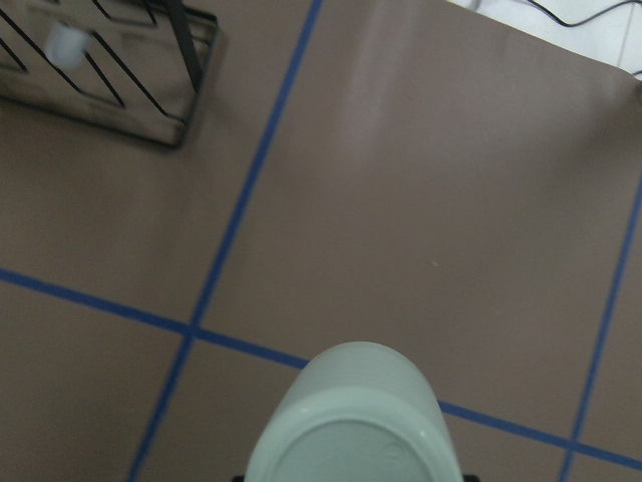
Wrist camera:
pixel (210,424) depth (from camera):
42.1 centimeters
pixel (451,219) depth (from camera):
46.9 centimeters
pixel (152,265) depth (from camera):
41.9 centimeters
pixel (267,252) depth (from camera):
43.7 centimeters
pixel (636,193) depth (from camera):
50.6 centimeters
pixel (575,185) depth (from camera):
49.4 centimeters
